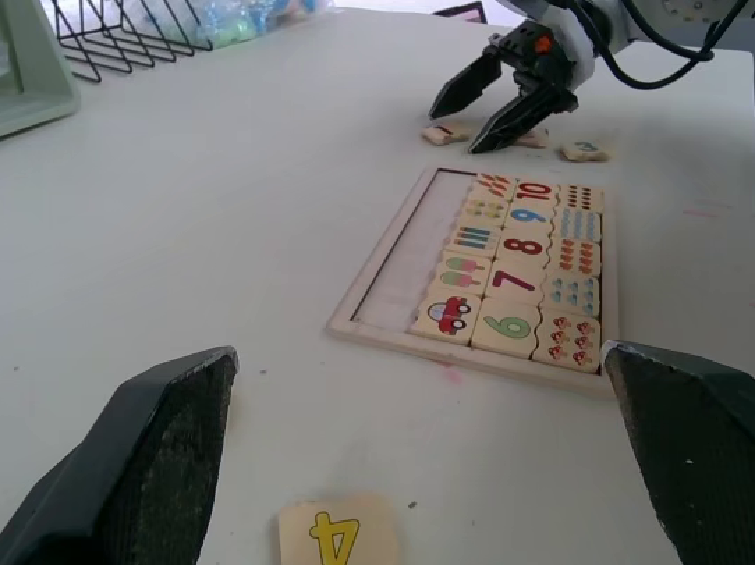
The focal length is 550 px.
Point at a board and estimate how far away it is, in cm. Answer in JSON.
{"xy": [511, 215], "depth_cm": 33.4}
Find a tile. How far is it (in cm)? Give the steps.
Position in the image: (340, 542)
Edges: (280, 551), (394, 530)
Span in the image = √((394 − 280)² + (551 − 530)²) = 116 px
True span ≈ 3.5 cm
Distance from the camera = focal length × true span ÷ span in the image = 550 × 3.5 ÷ 116 = 16.6 cm
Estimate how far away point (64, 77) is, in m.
0.470
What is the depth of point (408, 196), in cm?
35.6
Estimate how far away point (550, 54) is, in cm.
39.7
